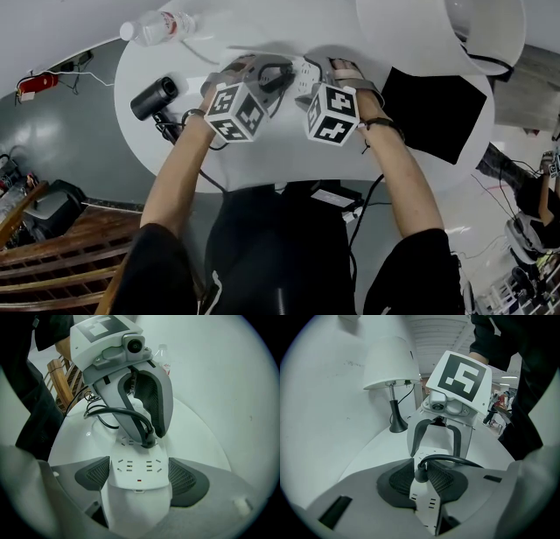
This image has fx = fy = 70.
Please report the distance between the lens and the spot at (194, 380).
0.186m

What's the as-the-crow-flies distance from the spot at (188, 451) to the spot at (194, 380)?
0.264m

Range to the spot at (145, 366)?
0.089m

